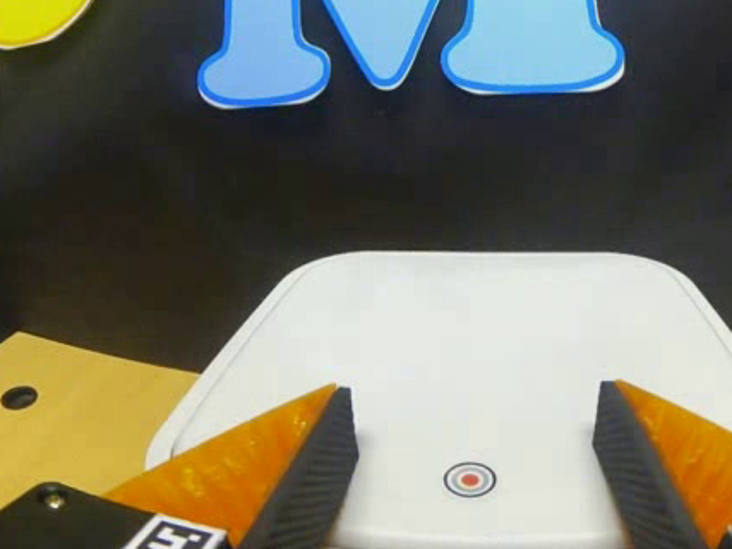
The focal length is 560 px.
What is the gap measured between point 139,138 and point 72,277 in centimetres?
23.9

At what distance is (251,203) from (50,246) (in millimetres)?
300

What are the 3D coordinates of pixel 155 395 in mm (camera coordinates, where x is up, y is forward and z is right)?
(-166, 592, -247)

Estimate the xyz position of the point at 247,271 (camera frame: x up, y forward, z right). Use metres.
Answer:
(0.000, 0.526, -0.115)

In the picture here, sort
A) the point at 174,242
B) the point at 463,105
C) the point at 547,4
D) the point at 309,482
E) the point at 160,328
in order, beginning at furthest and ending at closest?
the point at 160,328, the point at 174,242, the point at 463,105, the point at 547,4, the point at 309,482

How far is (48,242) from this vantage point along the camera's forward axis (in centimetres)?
58.2

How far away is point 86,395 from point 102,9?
0.476 meters

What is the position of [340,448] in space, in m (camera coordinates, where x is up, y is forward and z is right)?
(-0.054, 0.144, -0.009)

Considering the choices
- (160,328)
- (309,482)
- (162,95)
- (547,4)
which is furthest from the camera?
(160,328)

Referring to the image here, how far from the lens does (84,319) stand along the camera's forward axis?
636mm

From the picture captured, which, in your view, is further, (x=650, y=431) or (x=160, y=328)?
(x=160, y=328)

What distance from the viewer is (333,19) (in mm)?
379

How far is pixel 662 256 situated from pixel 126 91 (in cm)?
53.1

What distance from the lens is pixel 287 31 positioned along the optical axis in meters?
0.394

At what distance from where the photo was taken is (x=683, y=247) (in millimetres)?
436

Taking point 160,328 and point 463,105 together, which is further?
point 160,328

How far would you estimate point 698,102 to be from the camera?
36.8 cm

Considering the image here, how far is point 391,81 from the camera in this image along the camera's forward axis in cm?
39.8

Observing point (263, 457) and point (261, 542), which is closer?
point (261, 542)

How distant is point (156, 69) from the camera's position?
0.442 metres

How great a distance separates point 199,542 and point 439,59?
39.3 centimetres

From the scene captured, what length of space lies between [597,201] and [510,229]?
8.0cm

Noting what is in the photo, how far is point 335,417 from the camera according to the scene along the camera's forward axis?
0.483 feet
